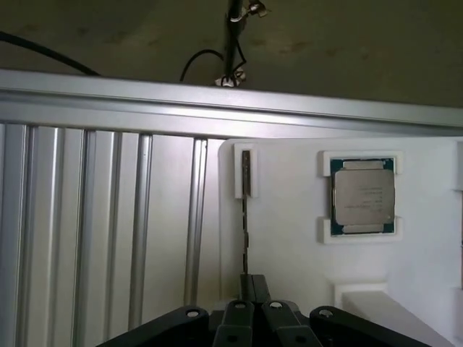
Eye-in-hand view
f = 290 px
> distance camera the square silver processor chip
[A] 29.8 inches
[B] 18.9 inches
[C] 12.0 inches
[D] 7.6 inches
[D]
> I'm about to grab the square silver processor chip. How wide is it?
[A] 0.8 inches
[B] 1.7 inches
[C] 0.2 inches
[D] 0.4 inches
[B]
